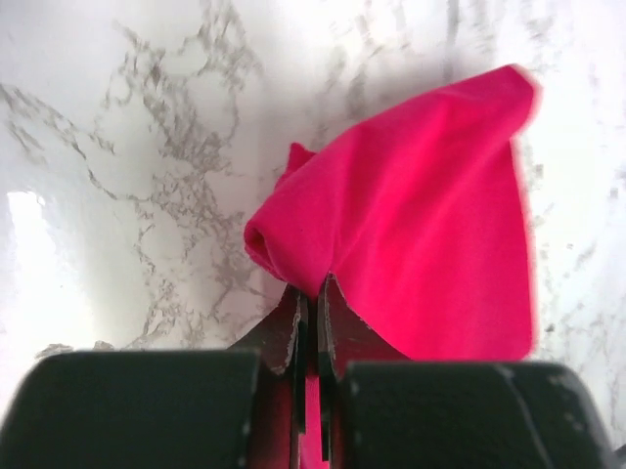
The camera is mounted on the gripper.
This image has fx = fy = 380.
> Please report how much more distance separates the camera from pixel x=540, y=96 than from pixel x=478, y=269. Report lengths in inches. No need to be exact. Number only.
2
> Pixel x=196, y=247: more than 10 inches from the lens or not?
No
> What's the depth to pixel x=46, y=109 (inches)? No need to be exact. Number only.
6
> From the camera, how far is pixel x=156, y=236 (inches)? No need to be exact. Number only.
8
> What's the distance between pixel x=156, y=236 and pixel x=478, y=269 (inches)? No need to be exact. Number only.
8
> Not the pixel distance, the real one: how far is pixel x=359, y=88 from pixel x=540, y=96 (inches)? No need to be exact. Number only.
7
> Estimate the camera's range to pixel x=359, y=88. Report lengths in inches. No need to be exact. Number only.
9
